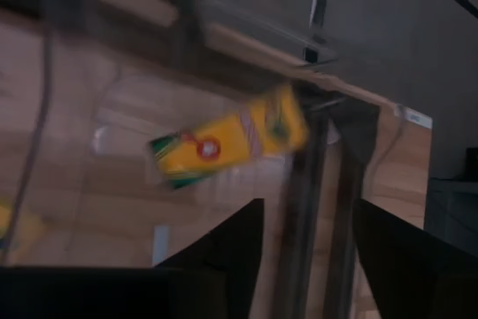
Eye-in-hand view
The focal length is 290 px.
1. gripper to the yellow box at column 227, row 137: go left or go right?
Left
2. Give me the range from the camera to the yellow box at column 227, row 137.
19.6 centimeters
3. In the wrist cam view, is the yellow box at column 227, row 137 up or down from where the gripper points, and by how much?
Up by 0.2 centimeters
